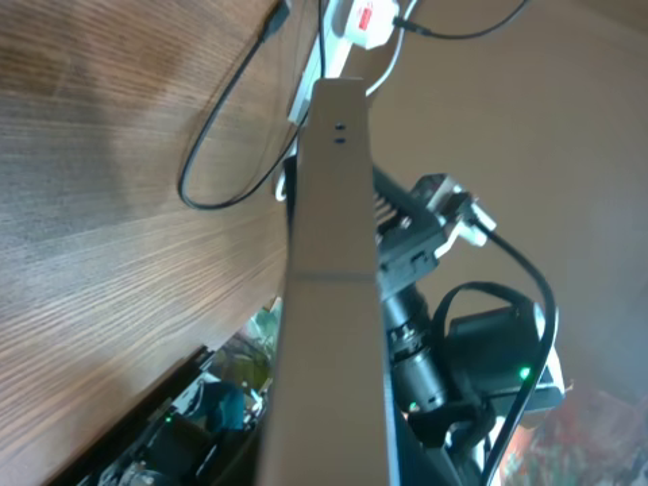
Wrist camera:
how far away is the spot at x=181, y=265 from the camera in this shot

Around 40.1 centimeters.

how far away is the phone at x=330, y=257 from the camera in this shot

Around 8.6 centimeters.

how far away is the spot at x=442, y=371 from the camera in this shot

Around 30.7 centimeters.

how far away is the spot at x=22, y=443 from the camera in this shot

Around 30.2 centimeters.

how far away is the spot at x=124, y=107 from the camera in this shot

Around 22.7 centimeters.

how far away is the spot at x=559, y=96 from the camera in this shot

Around 78.8 centimeters.

